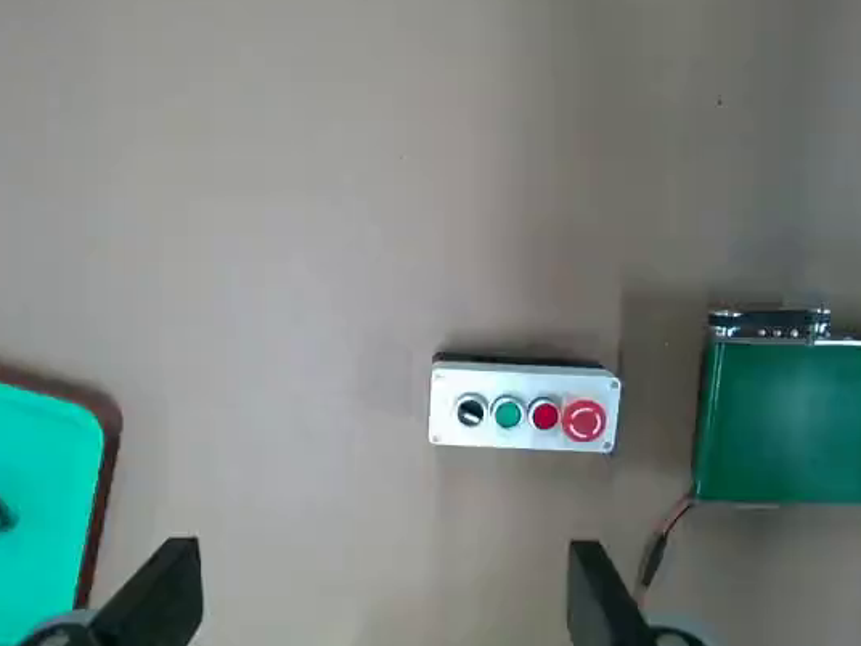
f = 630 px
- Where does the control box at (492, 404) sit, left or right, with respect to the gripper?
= right
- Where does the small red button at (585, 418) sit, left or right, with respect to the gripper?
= right
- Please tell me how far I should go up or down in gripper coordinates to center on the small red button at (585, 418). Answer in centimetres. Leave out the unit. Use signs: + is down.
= 6.1
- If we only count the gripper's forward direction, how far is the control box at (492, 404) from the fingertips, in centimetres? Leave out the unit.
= 40.1
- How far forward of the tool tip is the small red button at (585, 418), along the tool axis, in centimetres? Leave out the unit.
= 38.9
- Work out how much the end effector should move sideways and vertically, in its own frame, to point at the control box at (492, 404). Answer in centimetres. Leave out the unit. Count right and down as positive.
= (6.4, 5.0)
